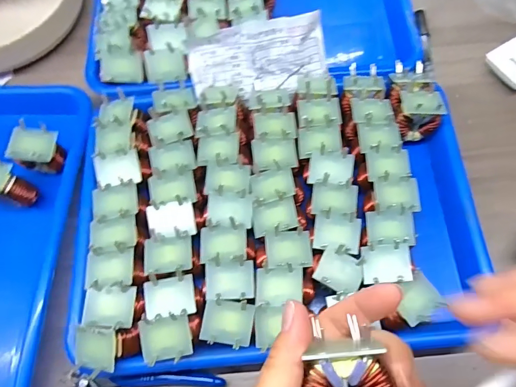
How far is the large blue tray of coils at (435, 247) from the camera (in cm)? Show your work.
Edges: (72, 274), (482, 229)
Real size: about 34.7 cm
Apparent size = sqrt((482 - 72)^2 + (274 - 229)^2) = 412 px
Focal length: about 400 px
Distance = focal length * real size / apparent size = 400 * 34.7 / 412 = 33.7 cm
